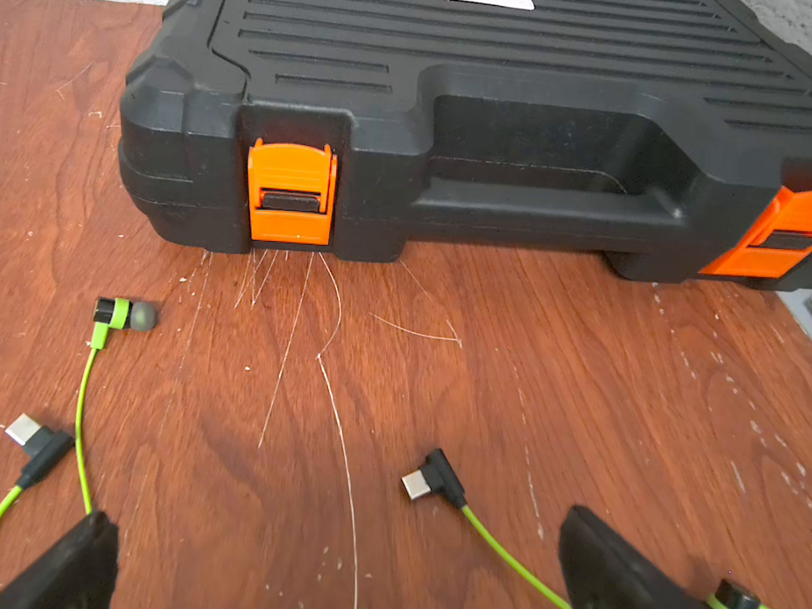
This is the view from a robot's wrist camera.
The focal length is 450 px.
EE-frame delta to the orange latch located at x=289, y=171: 0.8 in to the left, 1.8 in up, 4.3 in forward
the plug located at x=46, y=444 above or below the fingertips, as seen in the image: Above
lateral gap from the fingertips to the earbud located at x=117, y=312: 3.6 in to the left
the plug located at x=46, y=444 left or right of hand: Left
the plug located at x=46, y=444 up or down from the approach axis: Down
